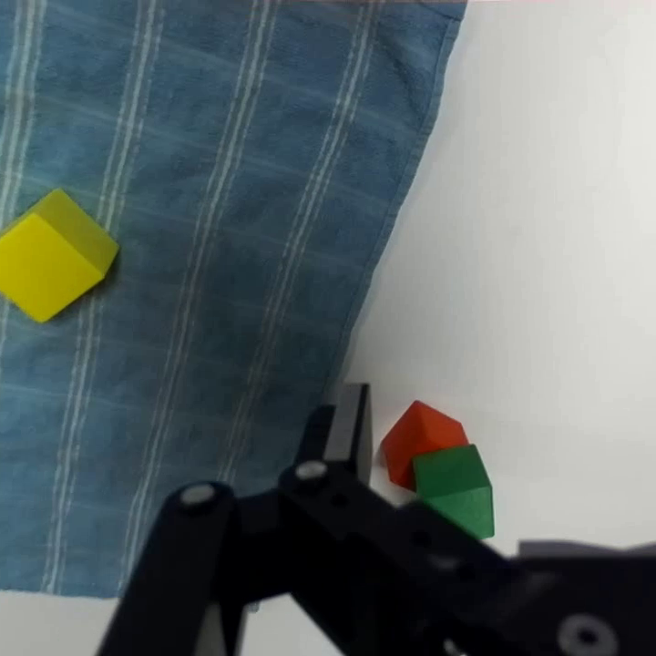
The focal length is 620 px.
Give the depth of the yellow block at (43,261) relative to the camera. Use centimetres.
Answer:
That's 35.1 cm.
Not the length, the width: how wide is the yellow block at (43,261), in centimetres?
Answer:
Something like 6.6 cm.
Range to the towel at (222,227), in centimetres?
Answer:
That's 40.5 cm.
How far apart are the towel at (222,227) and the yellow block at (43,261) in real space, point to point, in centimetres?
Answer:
Estimated: 10.4 cm.
